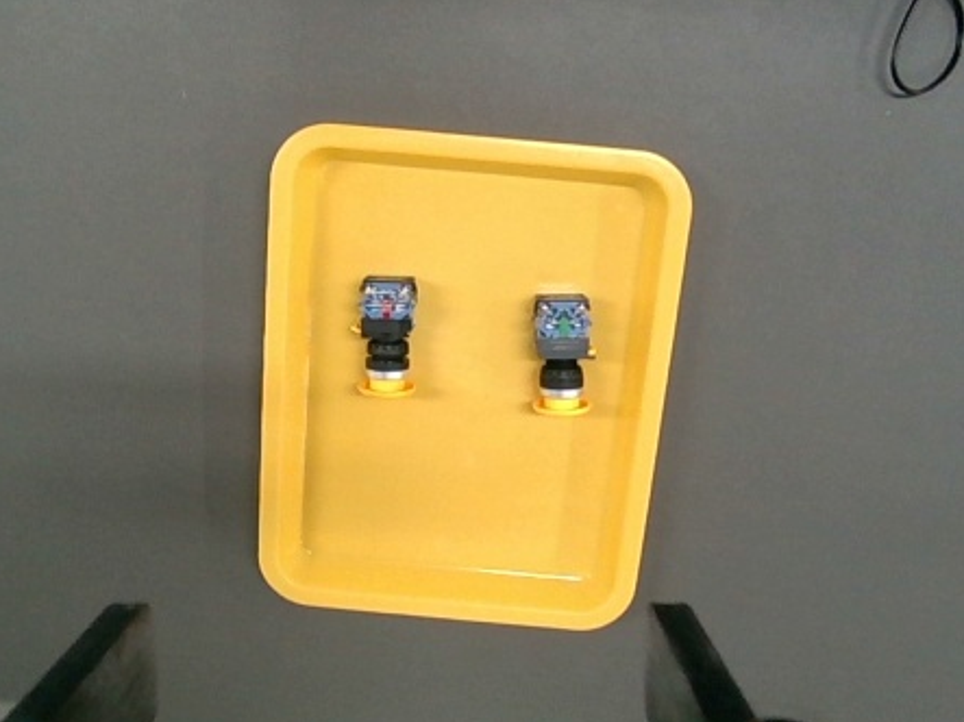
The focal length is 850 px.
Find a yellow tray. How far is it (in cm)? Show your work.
Pixel: (477, 509)
Opposite edges: (443, 619), (485, 138)
Size in pixels = sqrt((485 - 443)^2 + (619 - 138)^2) = 483 px
Real size ≈ 33.7 cm
Distance = focal length * real size / size in pixels = 850 * 33.7 / 483 = 59.3 cm
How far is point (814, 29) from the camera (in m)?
0.524
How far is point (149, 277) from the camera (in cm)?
57.7
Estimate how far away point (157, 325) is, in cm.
58.4
